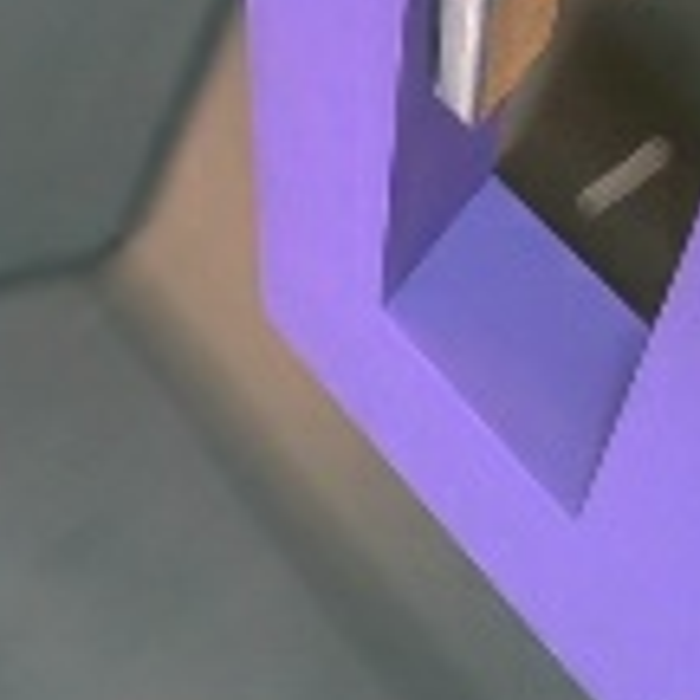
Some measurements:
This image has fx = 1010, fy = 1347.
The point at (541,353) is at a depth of 0.168 m.
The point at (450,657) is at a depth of 0.478 m.
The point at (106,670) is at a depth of 0.478 m.
